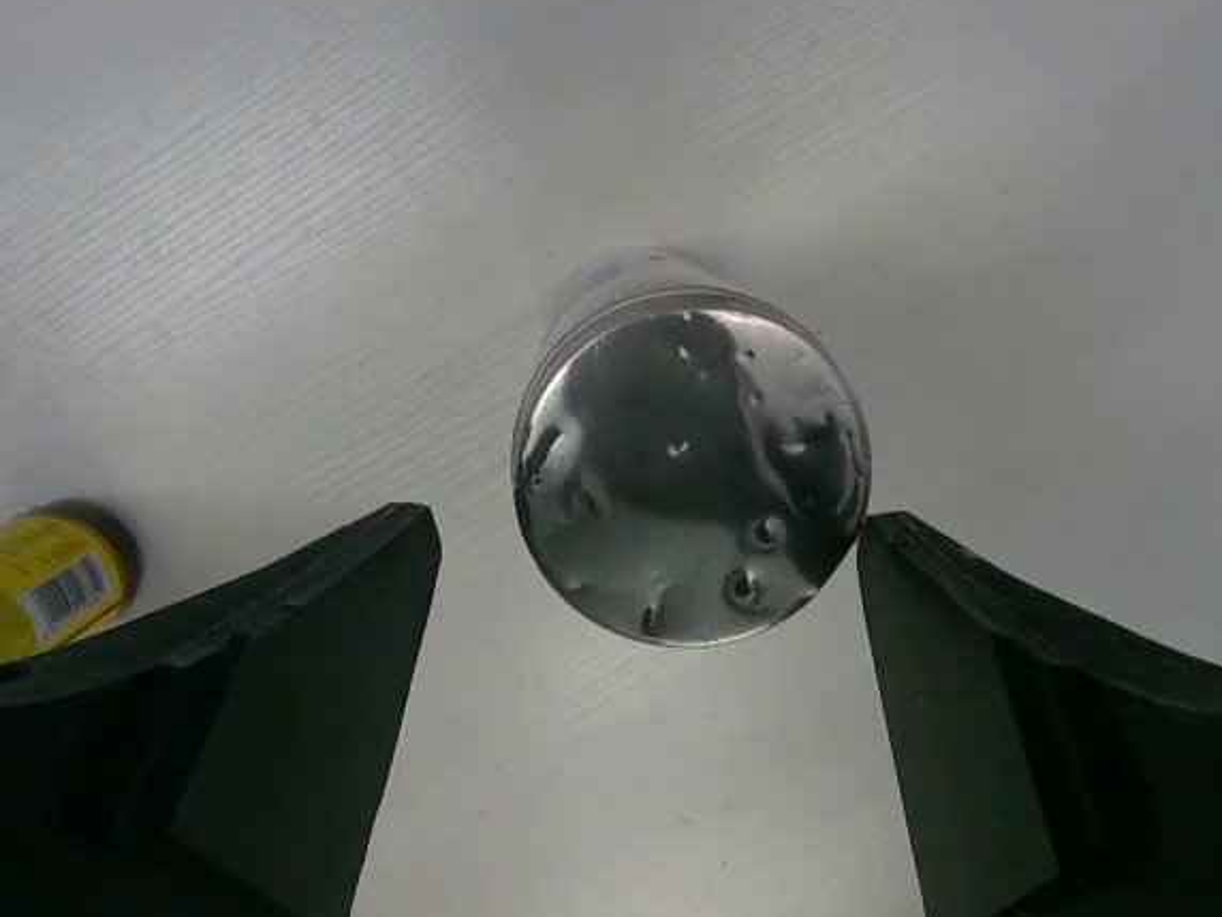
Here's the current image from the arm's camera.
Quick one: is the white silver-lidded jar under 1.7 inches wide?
No.
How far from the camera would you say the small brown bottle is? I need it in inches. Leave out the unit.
9.2
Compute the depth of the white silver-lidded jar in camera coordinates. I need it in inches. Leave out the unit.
5.1
